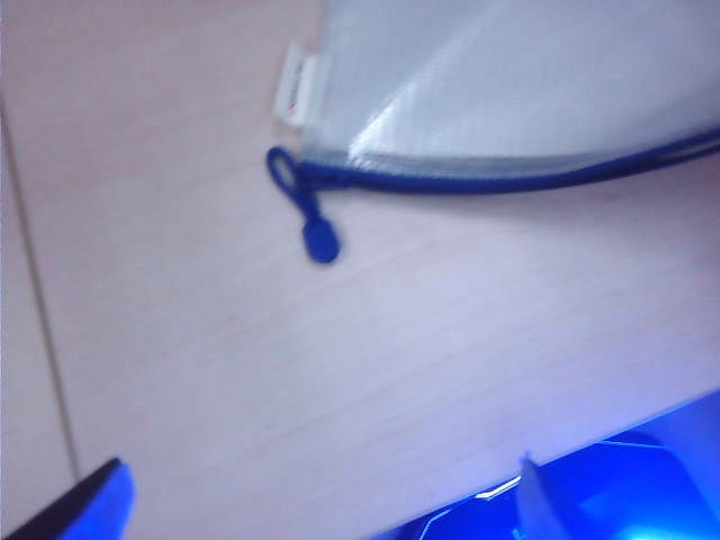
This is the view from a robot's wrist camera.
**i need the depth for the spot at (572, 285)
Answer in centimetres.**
about 23.1 centimeters

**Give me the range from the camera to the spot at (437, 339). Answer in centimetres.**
about 22.5 centimeters

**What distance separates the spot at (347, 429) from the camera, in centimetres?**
about 21.6 centimeters

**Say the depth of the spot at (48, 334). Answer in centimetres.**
about 22.6 centimeters

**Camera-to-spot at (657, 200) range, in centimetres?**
about 24.1 centimeters

